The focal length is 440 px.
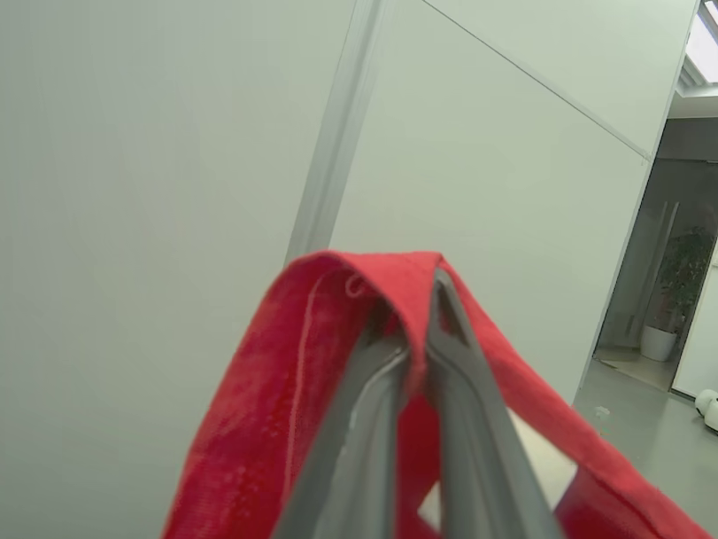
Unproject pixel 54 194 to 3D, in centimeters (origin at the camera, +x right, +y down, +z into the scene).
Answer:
(-38.1, -9.4, 56.8)

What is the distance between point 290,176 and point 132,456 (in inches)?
19.51

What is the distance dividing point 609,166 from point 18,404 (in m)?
1.35

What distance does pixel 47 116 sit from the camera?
21.22 inches

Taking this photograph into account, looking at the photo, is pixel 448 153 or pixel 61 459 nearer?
pixel 61 459

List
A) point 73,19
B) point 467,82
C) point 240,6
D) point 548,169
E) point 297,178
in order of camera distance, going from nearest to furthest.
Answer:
point 73,19 < point 240,6 < point 297,178 < point 467,82 < point 548,169

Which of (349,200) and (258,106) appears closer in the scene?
(258,106)

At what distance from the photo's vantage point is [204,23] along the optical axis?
1.921 ft

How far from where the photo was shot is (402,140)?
0.79 meters

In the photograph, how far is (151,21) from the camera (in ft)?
1.83

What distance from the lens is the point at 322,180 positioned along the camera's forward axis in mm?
730

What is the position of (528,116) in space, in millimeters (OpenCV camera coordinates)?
(380, -344, 929)

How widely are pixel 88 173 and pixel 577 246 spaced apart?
3.634 ft

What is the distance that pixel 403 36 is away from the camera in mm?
734

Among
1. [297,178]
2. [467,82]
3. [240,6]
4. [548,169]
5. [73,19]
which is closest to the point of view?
[73,19]

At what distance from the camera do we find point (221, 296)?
70.4cm

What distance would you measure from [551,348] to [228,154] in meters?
1.00

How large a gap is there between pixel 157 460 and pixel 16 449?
18.5 cm

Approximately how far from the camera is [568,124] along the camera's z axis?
1003mm

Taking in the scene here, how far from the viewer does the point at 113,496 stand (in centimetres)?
69.3

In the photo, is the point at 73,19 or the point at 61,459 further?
the point at 61,459

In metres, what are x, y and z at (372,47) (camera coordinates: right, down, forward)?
(0.022, -0.366, 0.701)

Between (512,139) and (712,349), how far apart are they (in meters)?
3.95
